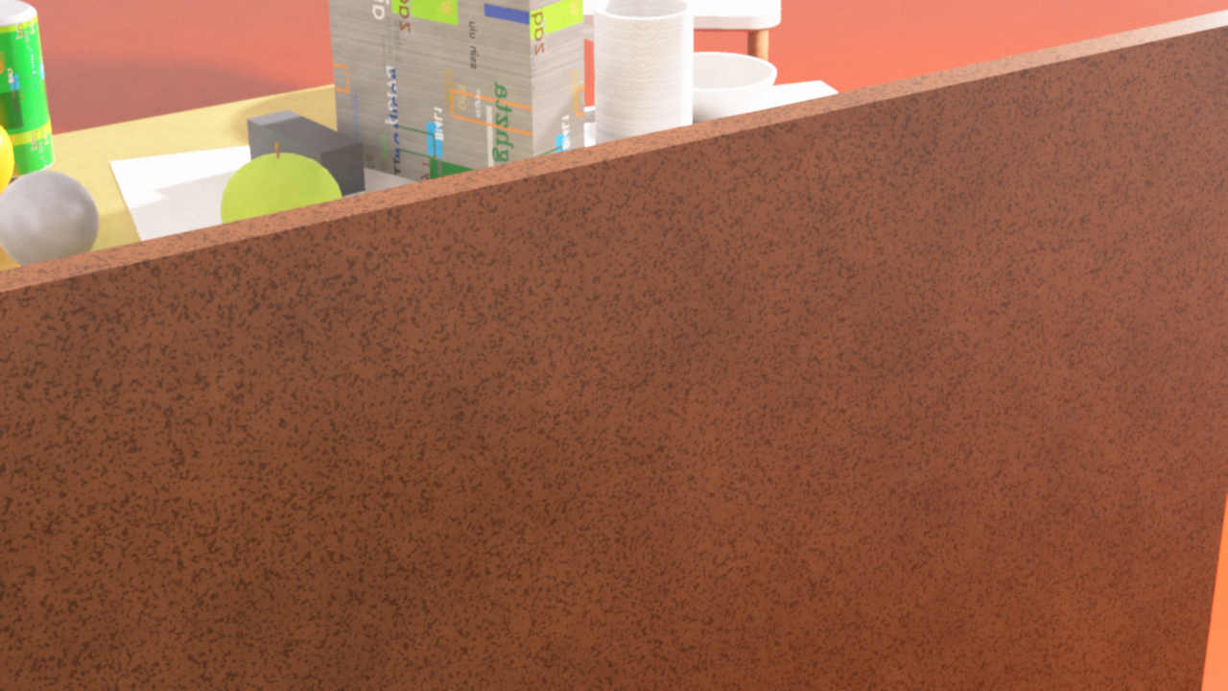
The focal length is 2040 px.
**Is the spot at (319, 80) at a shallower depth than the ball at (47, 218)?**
No.

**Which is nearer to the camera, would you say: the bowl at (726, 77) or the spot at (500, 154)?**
spot at (500, 154)

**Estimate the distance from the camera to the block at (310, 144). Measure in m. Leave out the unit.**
1.46

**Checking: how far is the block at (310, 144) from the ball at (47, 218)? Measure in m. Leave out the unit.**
0.22

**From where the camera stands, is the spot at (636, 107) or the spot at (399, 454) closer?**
spot at (399, 454)

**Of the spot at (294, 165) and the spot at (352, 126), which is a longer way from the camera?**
spot at (352, 126)

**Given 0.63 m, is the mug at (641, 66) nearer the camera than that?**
No.

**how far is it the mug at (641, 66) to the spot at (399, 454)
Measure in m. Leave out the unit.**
0.71

